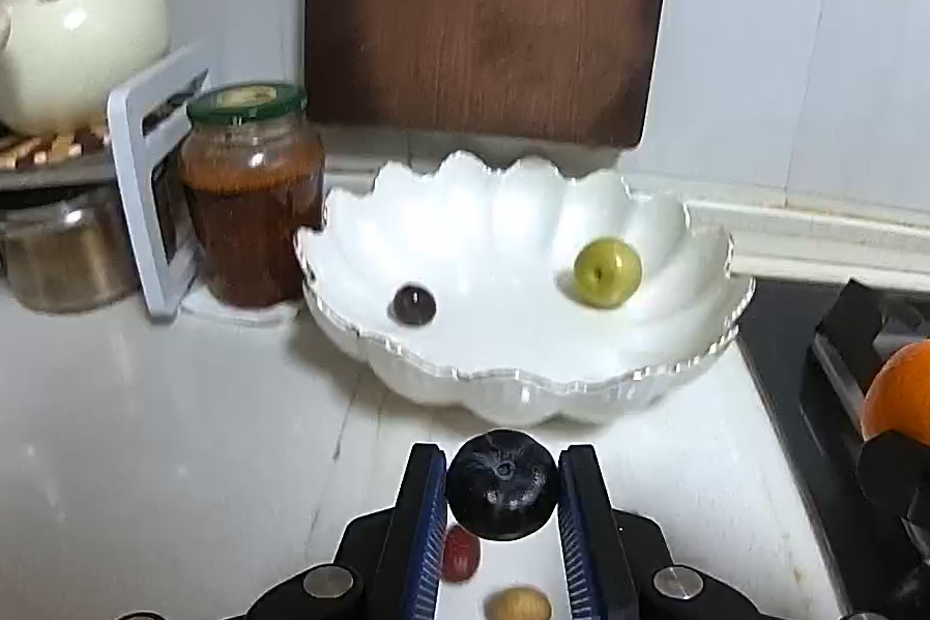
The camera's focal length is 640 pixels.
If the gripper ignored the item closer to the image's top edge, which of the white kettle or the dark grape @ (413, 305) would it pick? the dark grape
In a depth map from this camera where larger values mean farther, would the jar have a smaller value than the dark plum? no
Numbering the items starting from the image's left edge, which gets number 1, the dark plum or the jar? the jar
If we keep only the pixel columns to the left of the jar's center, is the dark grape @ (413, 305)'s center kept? no
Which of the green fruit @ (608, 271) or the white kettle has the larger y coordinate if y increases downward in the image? the green fruit
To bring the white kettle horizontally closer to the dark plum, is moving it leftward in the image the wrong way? yes
